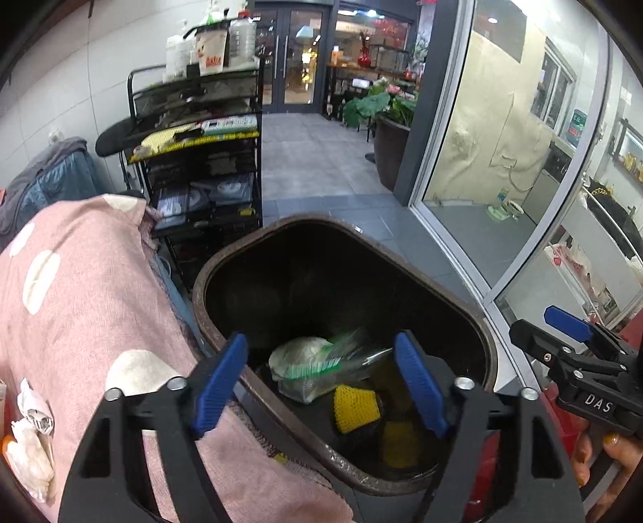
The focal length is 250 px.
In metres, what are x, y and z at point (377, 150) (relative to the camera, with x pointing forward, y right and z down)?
(1.836, 0.451, -0.987)

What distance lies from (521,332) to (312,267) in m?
0.281

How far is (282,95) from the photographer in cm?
330.9

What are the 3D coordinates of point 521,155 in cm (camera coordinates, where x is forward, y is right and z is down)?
(136.2, 162.3, -93.3)

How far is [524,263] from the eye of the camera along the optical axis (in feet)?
2.582

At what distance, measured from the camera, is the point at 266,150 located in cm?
236.5

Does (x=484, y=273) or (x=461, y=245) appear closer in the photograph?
(x=484, y=273)

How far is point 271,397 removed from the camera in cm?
16.1

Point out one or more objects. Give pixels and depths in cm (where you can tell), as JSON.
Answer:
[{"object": "yellow foam net", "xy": [356, 408]}, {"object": "dark planter", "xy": [390, 153], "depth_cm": 170.5}, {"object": "black wire shelf cart", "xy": [201, 161]}, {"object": "brown trash bin", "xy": [209, 290], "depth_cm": 22.6}, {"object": "pink spotted cloth", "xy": [80, 306]}]

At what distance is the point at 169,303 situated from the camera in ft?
0.696

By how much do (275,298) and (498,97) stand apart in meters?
1.754

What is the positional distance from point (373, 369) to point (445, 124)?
1320mm

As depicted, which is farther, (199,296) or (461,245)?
(461,245)

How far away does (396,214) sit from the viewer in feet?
4.956

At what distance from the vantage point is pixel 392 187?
1885 millimetres

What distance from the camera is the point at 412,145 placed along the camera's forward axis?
1288 mm

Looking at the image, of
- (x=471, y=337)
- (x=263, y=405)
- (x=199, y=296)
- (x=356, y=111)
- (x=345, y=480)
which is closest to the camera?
(x=345, y=480)

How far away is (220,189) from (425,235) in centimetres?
117.4
